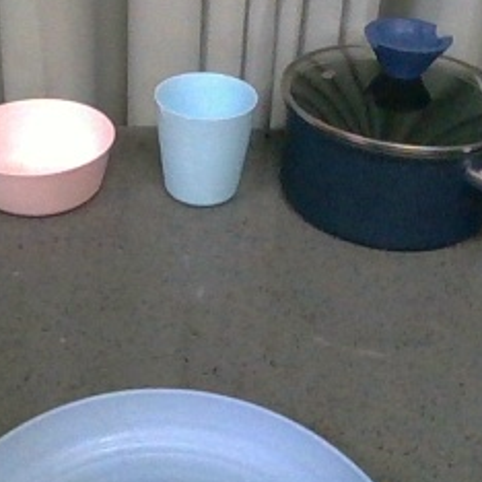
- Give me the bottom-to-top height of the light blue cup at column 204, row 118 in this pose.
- It's 7.6 centimeters tall.
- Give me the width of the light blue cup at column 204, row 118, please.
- Best guess: 6.4 centimeters.
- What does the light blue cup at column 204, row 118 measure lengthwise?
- Around 10.5 centimeters, longest side.
